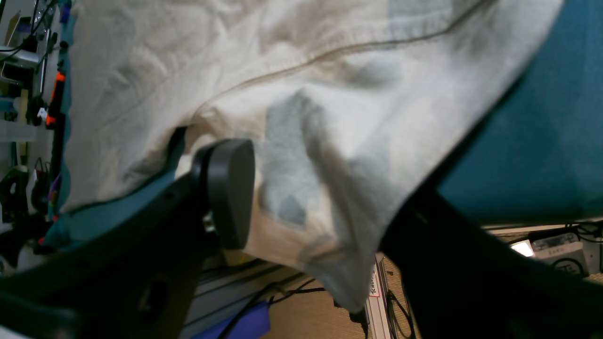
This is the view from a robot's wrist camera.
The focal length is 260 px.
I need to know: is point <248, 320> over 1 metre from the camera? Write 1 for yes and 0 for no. 0
